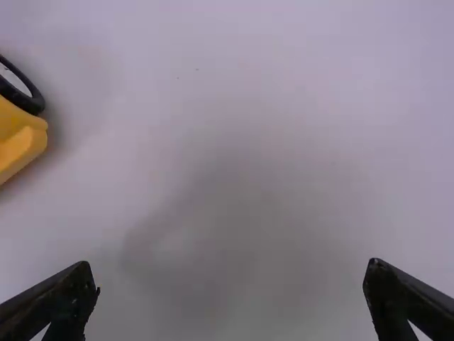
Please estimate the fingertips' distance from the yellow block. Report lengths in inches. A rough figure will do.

3

